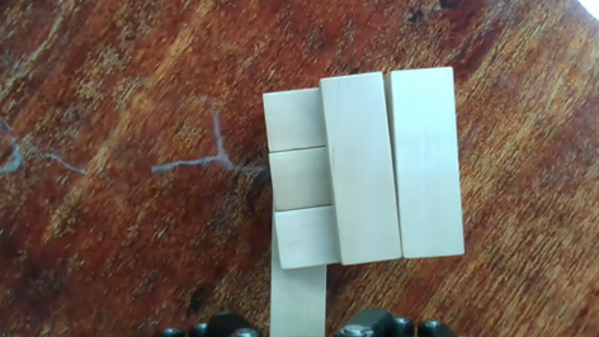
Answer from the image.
For this image, determine the depth of the spot at (x=212, y=185). In millimetres, please. Tell me briefly. About 331 mm.
Which object lies further away from the lens, the matching pale wooden block at pixel (x=298, y=299) or the spot at (x=36, y=226)? Tell me briefly. The spot at (x=36, y=226) is the farther one.
When you look at this picture and think about how far things are from the camera, which would you say is nearer, the spot at (x=451, y=312) or the spot at (x=438, y=195)? Tell me briefly. The spot at (x=438, y=195) sits closer.
How far off is the spot at (x=509, y=185) from whoever took this picture? In millimetres, please. Tell me briefly. Its depth is about 335 mm.
Tell me if the spot at (x=151, y=267) is nearer to the camera than 200 mm. Reply YES or NO. NO
Say how far the spot at (x=438, y=195) is from the matching pale wooden block at pixel (x=298, y=299). In millimetres, please. Tell me briefly. I'd say 79 mm.
How far away does the spot at (x=72, y=286) sit from the point where this was shot? In millimetres, please. Tell me briefly. 330 mm.
